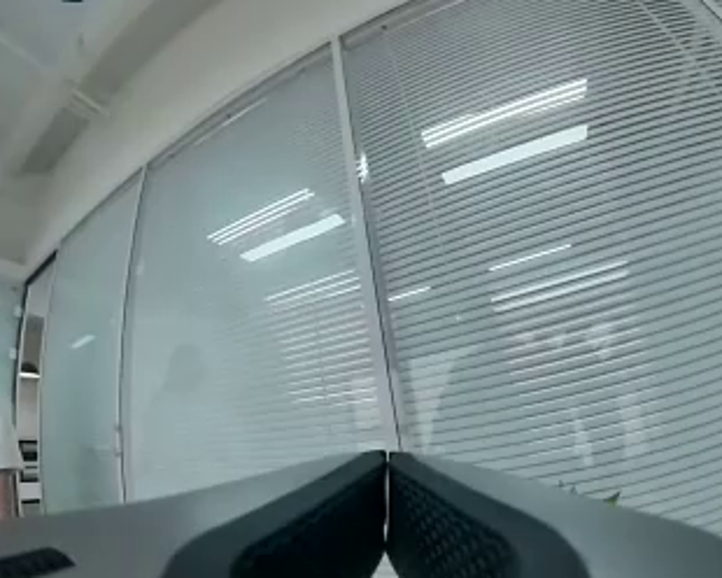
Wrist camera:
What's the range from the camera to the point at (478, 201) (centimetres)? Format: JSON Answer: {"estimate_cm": 74.0}
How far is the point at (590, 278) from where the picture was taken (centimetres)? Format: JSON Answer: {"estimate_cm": 59.1}
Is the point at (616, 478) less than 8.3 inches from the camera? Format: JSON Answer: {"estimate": false}
